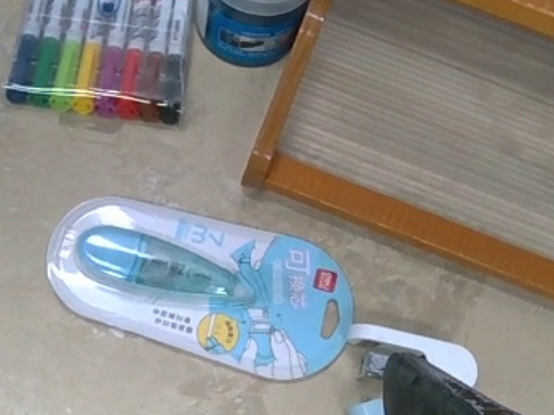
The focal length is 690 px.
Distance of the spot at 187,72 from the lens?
around 411 mm
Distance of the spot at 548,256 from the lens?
around 412 mm
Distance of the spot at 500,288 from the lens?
around 405 mm
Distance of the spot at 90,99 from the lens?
around 386 mm
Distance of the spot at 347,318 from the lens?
around 377 mm
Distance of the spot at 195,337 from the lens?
around 358 mm
